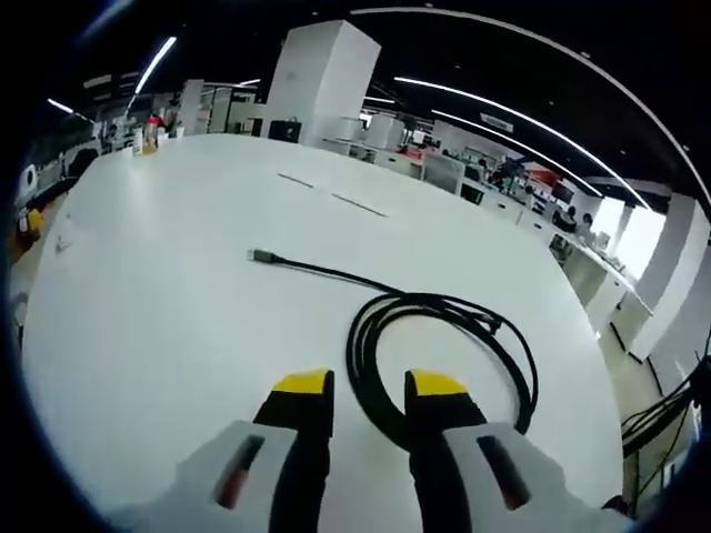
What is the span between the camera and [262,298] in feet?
0.580

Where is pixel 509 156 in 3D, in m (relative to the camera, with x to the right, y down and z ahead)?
(3.333, -2.725, 4.355)

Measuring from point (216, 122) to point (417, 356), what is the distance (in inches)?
279.61

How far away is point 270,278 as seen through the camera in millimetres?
199

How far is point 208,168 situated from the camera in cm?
46.4

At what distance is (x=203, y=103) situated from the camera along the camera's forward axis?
3792 mm

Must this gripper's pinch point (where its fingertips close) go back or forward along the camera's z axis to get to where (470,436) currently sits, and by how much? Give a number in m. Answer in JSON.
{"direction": "back", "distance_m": 0.074}

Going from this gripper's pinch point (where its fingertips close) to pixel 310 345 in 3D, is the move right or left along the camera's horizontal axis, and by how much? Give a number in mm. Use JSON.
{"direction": "left", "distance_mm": 52}

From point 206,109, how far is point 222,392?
7.192 metres

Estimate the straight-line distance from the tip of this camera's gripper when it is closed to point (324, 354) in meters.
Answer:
0.047

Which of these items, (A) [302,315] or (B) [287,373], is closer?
(B) [287,373]

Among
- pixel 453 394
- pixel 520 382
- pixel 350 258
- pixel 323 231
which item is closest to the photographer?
pixel 453 394

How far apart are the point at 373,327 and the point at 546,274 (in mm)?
476

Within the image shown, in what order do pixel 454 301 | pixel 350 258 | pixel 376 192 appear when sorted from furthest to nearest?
pixel 376 192
pixel 350 258
pixel 454 301

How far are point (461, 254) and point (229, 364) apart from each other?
0.350 metres

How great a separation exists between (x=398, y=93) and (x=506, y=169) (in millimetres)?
3320

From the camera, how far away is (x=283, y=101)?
8.385 feet

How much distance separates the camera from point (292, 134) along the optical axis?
8.312ft

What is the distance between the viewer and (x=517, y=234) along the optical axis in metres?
0.669

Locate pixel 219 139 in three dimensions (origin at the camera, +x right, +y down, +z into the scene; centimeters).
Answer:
(-89.2, -78.4, 102.4)

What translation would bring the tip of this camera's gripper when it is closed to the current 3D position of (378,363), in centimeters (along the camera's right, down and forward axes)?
(-0.5, 1.0, 2.8)

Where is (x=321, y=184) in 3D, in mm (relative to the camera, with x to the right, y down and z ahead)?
(-107, -194, 498)

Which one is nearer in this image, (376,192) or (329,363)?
(329,363)

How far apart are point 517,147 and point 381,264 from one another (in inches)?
236.39

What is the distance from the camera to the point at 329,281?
218mm

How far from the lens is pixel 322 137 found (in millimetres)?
2831

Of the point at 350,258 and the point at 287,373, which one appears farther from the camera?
the point at 350,258
